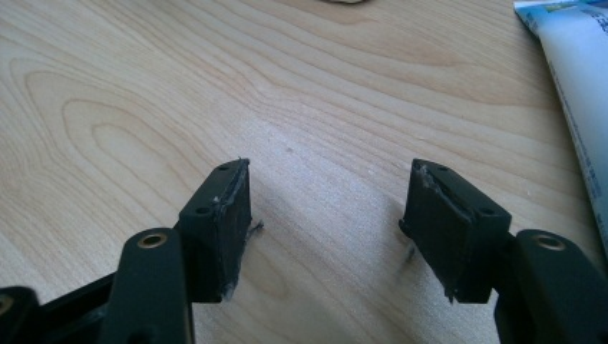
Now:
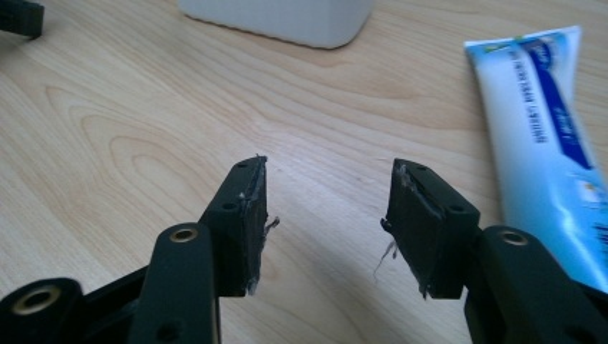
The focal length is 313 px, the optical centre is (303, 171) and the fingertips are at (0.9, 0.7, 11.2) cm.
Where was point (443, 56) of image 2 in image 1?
[489, 18]
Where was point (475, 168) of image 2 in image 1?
[543, 155]
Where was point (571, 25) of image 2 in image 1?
out of view
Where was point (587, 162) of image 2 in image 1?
out of view
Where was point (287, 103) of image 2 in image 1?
[298, 66]
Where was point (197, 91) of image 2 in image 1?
[182, 46]
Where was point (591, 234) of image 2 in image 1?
out of view
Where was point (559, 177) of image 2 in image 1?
out of view
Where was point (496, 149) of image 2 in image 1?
[574, 134]
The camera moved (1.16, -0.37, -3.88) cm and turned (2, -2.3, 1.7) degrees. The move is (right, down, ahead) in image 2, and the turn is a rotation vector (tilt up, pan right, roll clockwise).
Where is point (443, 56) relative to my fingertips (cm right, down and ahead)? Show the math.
Same point in image 1: (489, 18)
Lens distortion: small
Corrected for the turn = (489, 18) rotated by (-2, 2.3, -1.7) degrees = (499, 22)
Parallax in x = 499 − 443 = 56 px
Pixels from centre = 499 − 303 = 196 px
Depth = (focal length × move right − pixels from centre × move ahead) ÷ parallax = (313 × 1.16 − 196 × (-3.88)) ÷ 56 = (363.08 − (-760.48)) ÷ 56 = 1123.56 ÷ 56 = 20.1 cm
Right of the camera ≈ 9.1 cm
Down from the camera ≈ -7.4 cm
From the fingertips = (right, down, depth) − fingertips = (9.1, -7.4, 20.1) − (0.9, 0.7, 11.2) = (8.2, -8.1, 8.9) cm
Between the fingers? no
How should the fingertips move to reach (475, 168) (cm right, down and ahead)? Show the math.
Same point in image 1: (543, 155)
Lens distortion: small
Corrected for the turn = (543, 155) rotated by (-2, 2.3, -1.7) degrees = (563, 158)
Parallax in x = 563 − 475 = 88 px
Pixels from centre = 563 − 303 = 260 px
Depth = (focal length × move right − pixels from centre × move ahead) ÷ parallax = (313 × 1.16 − 260 × (-3.88)) ÷ 88 = (363.08 − (-1008.8)) ÷ 88 = 1371.88 ÷ 88 = 15.6 cm
Right of the camera = (x − centre x) × depth ÷ focal length = (475 − 303) × 15.6 ÷ 313 = 8.6 cm
Down from the camera = (y − centre y) × depth ÷ focal length = (168 − 171) × 15.6 ÷ 313 = -0.1 cm
From the fingertips = (right, down, depth) − fingertips = (8.6, -0.1, 15.6) − (0.9, 0.7, 11.2) = (7.7, -0.8, 4.4) cm
Between the fingers? no
